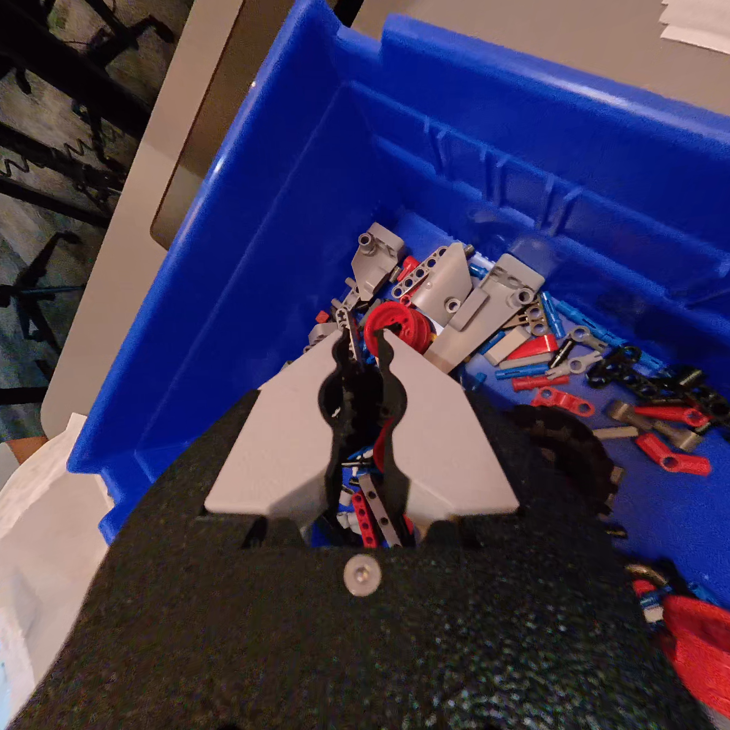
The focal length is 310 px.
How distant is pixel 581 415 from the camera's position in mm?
139

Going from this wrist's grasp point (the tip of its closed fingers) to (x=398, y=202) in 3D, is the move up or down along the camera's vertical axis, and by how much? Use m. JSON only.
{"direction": "up", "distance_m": 0.079}

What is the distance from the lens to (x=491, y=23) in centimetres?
17.0

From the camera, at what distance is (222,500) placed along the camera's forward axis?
0.215 feet

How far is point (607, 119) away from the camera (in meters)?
0.066

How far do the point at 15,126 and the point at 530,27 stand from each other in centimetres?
328.4

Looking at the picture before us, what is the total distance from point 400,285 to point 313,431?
0.119 metres

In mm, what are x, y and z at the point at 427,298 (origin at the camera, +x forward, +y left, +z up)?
(162, -33, 35)

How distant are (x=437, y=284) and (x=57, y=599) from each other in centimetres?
37.4

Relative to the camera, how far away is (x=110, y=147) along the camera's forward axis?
1.510 metres

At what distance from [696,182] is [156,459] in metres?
0.225

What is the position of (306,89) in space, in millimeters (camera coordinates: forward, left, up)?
(109, 21, 98)

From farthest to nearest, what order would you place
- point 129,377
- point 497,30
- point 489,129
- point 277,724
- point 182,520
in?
point 497,30 → point 129,377 → point 489,129 → point 182,520 → point 277,724

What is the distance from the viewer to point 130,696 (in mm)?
38

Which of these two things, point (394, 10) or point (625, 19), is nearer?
point (625, 19)

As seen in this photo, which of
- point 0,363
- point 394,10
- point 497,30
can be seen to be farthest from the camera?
point 0,363

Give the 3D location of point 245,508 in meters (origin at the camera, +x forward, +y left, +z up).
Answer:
(0.064, 0.025, -0.030)

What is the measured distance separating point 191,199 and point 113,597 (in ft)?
0.985

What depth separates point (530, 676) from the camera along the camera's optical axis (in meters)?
0.040

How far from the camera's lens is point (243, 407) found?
0.090m

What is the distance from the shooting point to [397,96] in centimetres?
10.4

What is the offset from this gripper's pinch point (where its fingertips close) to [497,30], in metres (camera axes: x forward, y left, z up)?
(0.016, -0.073, 0.170)

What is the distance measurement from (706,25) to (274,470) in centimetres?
24.9

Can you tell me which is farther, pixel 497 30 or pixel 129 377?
pixel 497 30

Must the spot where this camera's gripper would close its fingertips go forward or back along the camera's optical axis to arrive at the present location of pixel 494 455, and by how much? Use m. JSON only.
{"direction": "back", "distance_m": 0.077}

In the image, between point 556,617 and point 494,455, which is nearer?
point 556,617

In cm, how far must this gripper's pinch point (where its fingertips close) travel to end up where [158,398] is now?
10.8
